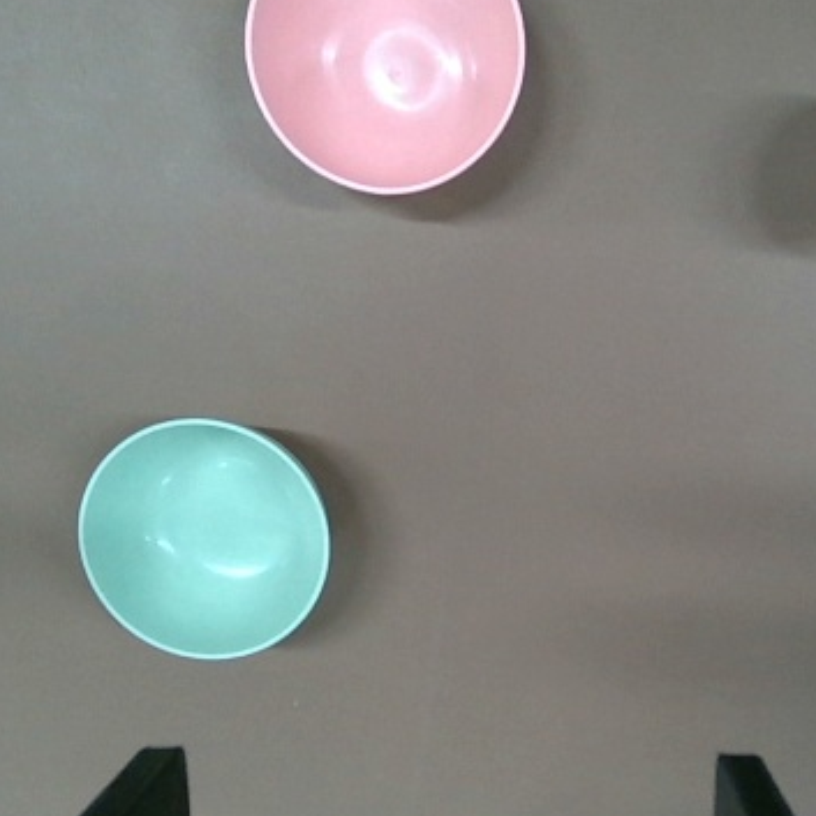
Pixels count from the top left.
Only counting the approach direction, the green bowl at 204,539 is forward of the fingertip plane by 36.4 cm.
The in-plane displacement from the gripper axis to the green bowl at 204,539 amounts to 17.2 cm to the left and 3.7 cm down.
